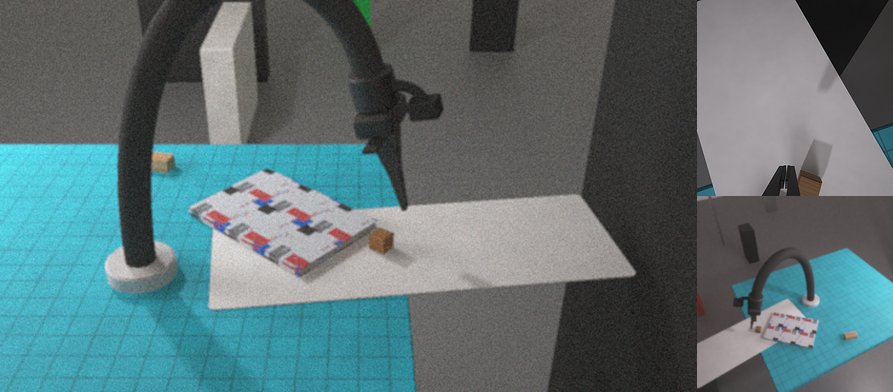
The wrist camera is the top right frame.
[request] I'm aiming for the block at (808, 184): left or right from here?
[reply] right
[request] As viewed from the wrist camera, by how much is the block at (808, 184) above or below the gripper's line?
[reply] 2.9 centimetres down
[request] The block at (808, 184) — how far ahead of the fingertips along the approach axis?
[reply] 2.6 centimetres
